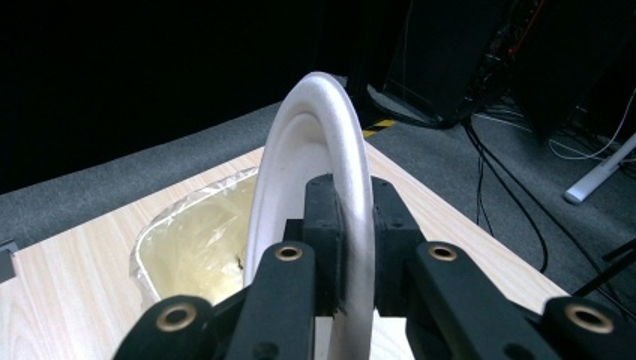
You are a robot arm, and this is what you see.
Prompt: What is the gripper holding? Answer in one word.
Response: Plate

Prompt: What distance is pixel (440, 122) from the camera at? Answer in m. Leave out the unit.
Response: 1.733

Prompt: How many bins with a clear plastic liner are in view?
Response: Just one

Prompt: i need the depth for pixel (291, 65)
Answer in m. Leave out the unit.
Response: 1.508

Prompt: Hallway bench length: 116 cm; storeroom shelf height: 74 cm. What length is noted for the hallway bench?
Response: 116 cm

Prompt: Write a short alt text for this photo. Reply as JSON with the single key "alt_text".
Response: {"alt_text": "A black robot gripper holds a white plate on edge beside a lined bin, with a light wood surface and dark cables on a grey carpet behind."}

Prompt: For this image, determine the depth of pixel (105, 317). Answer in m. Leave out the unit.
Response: 0.350

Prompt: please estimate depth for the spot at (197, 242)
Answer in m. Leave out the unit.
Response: 0.309

